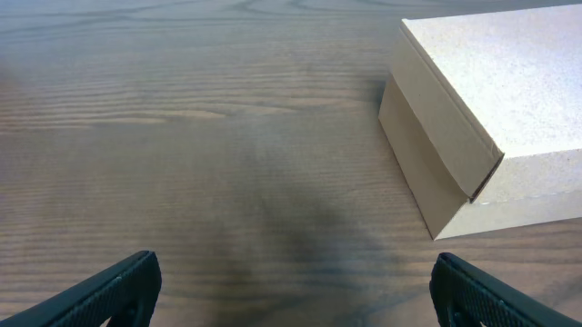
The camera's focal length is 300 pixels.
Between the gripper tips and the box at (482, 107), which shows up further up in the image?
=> the box at (482, 107)
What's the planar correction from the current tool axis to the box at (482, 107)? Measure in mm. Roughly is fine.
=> 101 to the right, then 31 up
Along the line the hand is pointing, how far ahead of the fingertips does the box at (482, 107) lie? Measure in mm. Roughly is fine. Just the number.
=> 81
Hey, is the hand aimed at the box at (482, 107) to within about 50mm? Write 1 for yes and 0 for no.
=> 0
